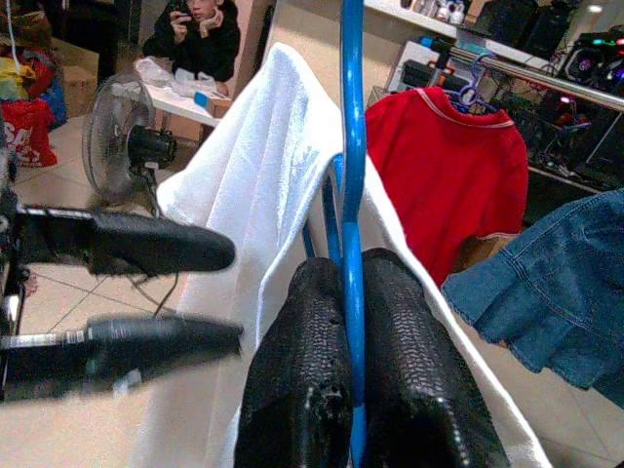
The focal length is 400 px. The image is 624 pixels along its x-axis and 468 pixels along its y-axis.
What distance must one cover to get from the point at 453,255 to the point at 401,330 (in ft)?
3.002

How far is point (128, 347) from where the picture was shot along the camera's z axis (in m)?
0.119

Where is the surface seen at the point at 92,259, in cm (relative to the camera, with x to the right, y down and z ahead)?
(-9.3, 1.3, 16.5)

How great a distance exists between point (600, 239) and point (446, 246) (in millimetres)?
345

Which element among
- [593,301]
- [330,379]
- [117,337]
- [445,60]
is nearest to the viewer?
[330,379]

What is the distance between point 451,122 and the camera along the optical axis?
821mm

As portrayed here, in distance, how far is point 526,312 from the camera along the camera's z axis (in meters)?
0.662

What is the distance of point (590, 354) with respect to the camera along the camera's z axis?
680 millimetres

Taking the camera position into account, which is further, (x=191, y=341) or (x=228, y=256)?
(x=228, y=256)

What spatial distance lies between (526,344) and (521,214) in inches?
12.05

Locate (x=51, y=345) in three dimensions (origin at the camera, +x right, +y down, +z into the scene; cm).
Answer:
(-7.6, 3.4, 11.3)

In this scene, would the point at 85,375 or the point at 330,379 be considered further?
the point at 85,375

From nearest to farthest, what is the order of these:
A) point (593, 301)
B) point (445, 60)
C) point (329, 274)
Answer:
point (329, 274) → point (593, 301) → point (445, 60)

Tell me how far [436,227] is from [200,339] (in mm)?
834

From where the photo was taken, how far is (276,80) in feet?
0.757

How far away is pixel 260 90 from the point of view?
9.48 inches

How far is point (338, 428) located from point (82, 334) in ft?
0.312

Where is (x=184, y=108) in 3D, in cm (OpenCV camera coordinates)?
(-47.5, -44.5, 144.9)

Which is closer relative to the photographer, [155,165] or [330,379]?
[330,379]

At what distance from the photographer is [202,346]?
13.2 centimetres

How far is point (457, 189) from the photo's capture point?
2.880 ft

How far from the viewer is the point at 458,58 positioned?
0.809m

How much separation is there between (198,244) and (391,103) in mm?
725
